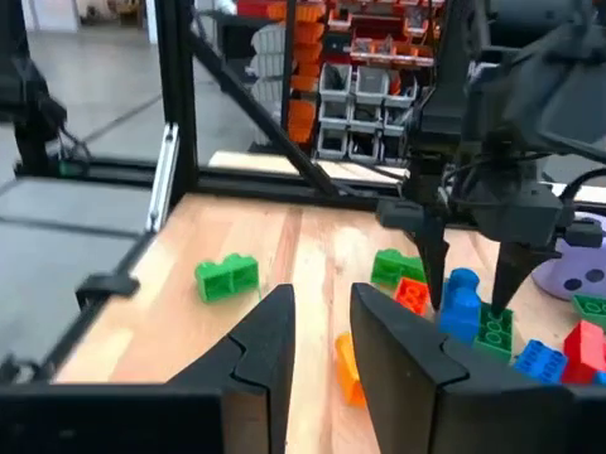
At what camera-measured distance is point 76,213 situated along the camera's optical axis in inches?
83.36

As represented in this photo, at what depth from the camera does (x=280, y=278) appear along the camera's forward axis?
1.534 feet

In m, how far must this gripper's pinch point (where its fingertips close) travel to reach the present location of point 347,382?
0.25

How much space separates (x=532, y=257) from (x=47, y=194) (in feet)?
8.39

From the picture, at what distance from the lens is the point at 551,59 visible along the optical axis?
26.0 cm

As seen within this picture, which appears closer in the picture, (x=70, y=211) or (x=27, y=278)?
(x=27, y=278)

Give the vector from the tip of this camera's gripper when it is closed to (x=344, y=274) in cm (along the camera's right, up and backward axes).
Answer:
(4.3, -3.6, -37.3)

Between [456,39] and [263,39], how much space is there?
2202mm

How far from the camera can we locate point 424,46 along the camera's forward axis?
197.8 cm

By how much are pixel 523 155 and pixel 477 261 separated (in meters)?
0.23

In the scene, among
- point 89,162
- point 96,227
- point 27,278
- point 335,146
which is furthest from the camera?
point 335,146

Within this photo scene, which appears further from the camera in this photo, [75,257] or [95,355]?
[75,257]

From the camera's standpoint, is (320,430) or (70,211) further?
(70,211)

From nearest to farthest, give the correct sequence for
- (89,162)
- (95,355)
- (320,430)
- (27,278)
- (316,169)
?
(320,430), (95,355), (316,169), (89,162), (27,278)

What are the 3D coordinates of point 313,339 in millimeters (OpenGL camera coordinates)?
(10, -108, -390)

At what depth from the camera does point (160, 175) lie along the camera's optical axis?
1.801 feet

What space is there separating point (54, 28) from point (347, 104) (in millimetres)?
5075

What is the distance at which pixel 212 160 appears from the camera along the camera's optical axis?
28.66 inches

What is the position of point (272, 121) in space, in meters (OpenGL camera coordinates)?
(-0.044, 0.146, -0.564)

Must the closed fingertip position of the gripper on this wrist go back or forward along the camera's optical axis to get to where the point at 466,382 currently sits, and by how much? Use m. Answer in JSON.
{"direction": "back", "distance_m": 0.052}

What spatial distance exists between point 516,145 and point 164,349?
0.33 meters

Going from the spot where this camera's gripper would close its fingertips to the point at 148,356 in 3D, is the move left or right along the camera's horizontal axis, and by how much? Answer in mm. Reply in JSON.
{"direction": "left", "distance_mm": 143}

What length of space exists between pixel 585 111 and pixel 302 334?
0.28m

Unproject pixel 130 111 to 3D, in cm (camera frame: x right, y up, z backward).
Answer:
(-155.8, 104.2, -359.5)

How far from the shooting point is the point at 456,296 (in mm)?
379

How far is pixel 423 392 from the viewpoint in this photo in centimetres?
6.3

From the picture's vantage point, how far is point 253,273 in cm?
43.8
